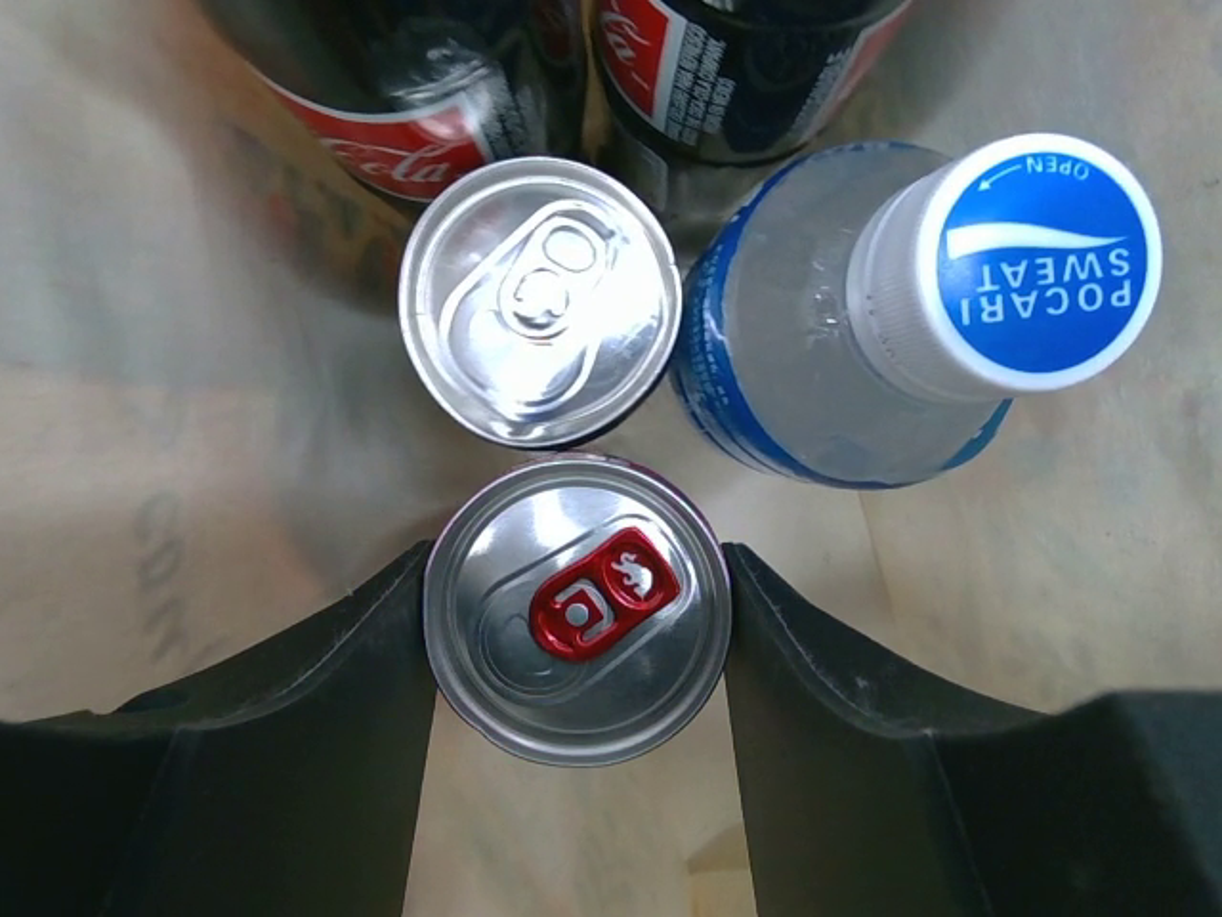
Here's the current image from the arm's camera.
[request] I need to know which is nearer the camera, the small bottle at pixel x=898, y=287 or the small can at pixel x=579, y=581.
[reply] small bottle
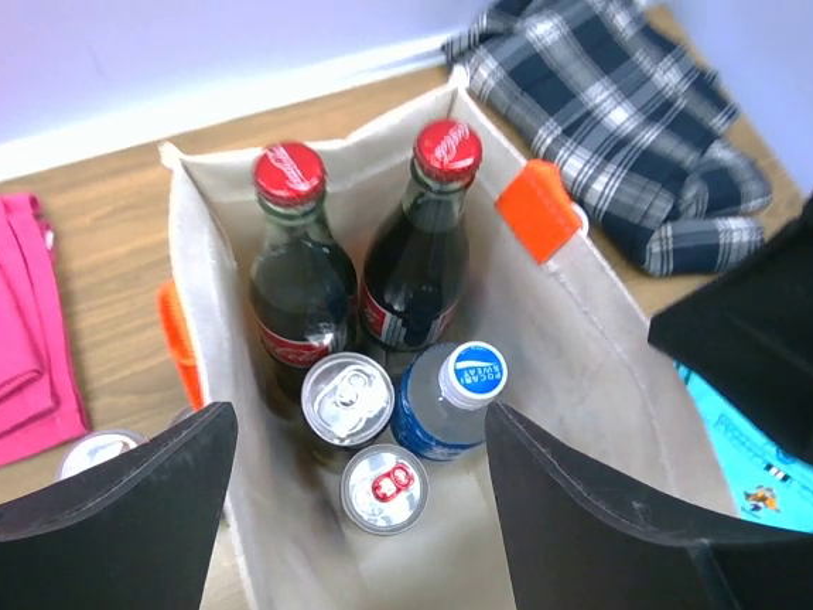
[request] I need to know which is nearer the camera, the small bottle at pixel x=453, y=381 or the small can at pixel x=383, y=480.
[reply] small bottle
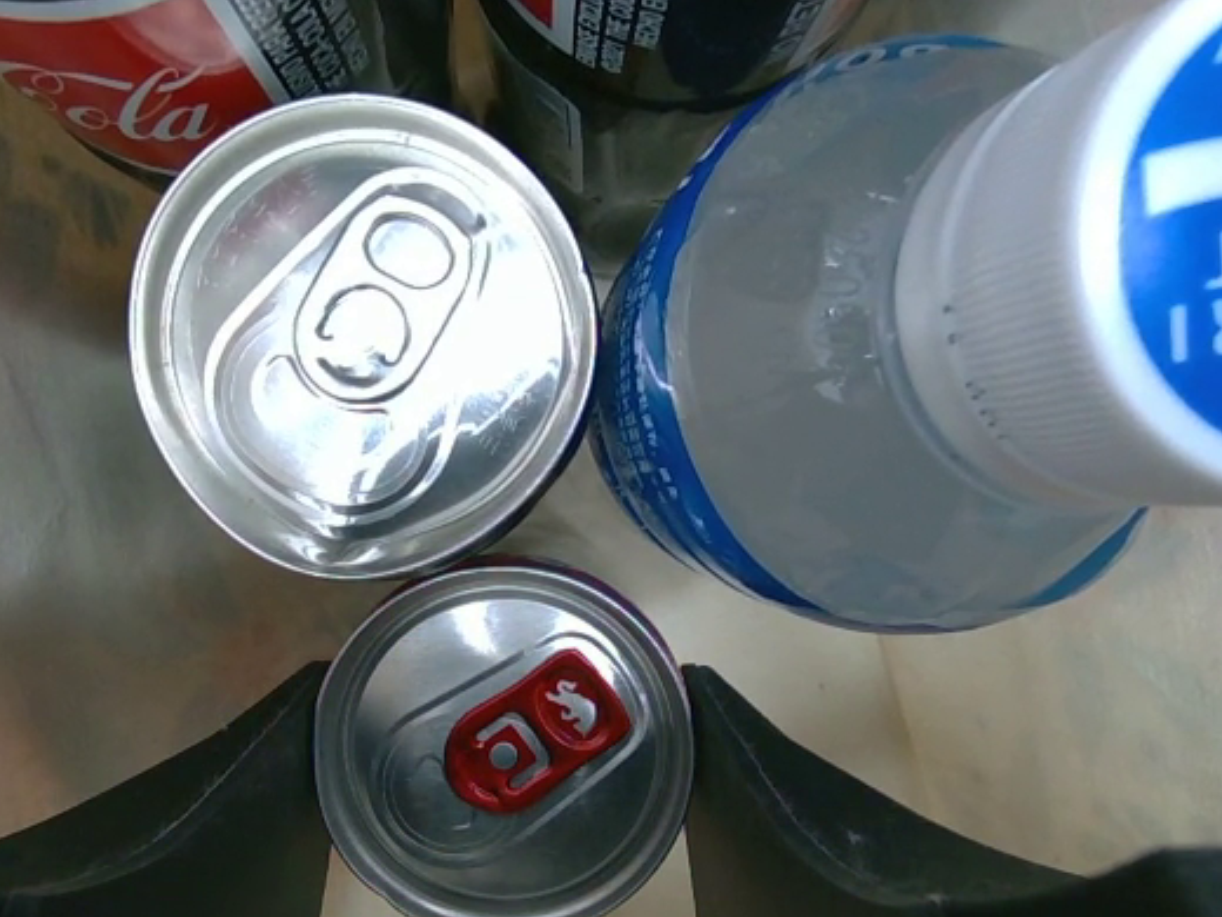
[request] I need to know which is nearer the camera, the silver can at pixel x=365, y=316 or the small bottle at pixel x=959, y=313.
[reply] small bottle
